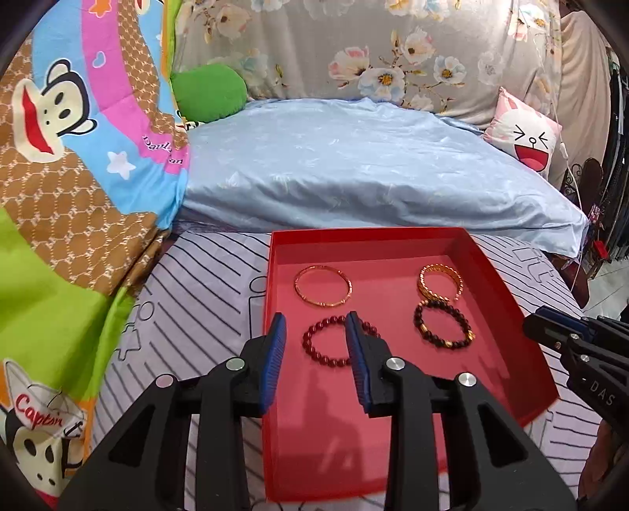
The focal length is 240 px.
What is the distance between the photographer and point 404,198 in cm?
38.6

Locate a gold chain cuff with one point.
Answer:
(439, 281)

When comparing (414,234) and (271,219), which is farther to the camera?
(271,219)

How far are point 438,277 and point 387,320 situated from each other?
0.09 metres

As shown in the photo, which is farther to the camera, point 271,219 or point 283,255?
point 271,219

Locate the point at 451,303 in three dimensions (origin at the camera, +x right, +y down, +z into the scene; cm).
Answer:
(15.5, 5.5, 23.8)

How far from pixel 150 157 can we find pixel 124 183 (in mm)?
107

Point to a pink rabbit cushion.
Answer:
[527,135]

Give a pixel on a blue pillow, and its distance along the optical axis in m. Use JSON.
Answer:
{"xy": [374, 164], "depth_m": 0.429}

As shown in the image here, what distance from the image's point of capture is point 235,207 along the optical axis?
38.4 centimetres

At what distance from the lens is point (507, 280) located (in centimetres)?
26.1

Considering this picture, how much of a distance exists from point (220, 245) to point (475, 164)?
2.126 ft

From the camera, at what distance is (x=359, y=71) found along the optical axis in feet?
2.71

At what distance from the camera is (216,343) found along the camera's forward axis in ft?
0.67

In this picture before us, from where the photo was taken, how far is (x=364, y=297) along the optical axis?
248 millimetres

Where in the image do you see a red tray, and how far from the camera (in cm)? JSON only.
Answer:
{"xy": [393, 235], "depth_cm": 26.7}

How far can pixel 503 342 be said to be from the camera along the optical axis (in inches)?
7.30

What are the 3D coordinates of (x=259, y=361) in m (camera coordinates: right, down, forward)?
(-0.021, 0.040, 0.084)

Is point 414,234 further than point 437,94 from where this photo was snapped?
No

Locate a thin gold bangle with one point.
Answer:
(323,291)

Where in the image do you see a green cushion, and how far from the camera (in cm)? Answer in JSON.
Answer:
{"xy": [210, 92], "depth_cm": 69.9}

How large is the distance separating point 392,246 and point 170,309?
266 mm

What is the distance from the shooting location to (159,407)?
0.176ft
